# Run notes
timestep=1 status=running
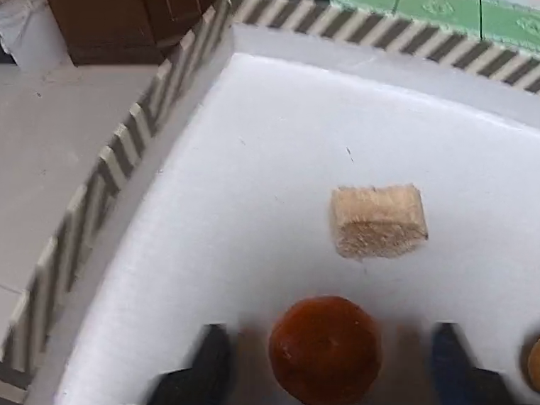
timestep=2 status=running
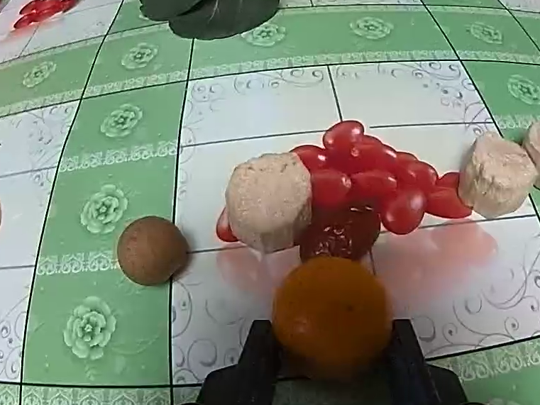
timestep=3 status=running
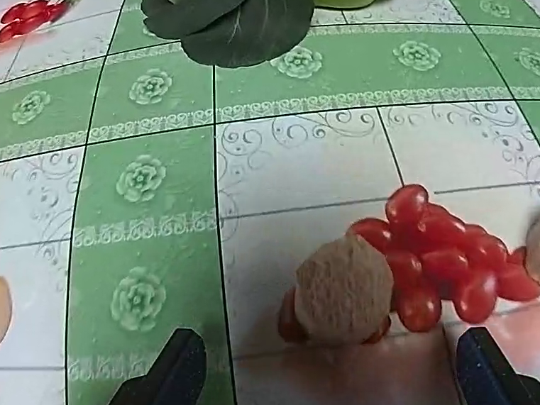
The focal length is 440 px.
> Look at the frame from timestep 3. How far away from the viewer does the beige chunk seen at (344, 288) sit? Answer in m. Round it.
The camera sees the beige chunk seen at (344, 288) at a depth of 0.12m.
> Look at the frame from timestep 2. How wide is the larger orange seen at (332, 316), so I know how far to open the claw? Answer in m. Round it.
The larger orange seen at (332, 316) has a width of 0.03m.
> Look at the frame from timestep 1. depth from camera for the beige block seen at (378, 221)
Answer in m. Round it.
The image puts the beige block seen at (378, 221) at a depth of 0.14m.
